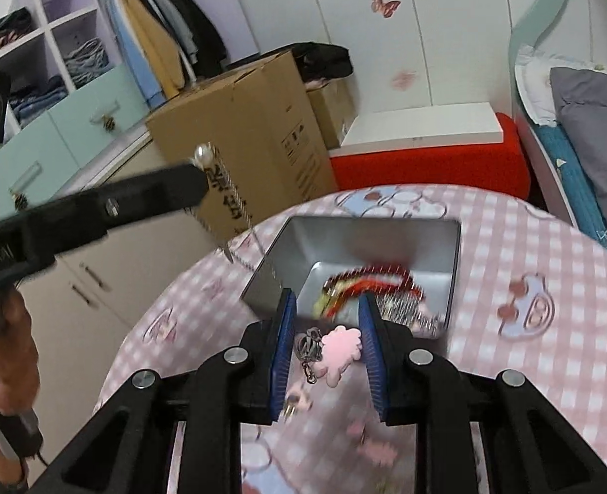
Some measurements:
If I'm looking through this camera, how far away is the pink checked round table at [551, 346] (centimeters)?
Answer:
Approx. 16.1 centimeters.
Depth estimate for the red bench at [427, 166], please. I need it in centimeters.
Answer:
Approx. 102.6 centimeters.
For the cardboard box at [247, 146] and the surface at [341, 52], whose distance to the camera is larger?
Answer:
The surface at [341, 52].
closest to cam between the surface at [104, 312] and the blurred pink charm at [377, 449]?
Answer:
The blurred pink charm at [377, 449].
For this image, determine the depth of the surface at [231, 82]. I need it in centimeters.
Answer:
Approx. 67.3 centimeters.
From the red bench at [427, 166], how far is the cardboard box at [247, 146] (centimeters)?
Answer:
Approx. 64.1 centimeters.
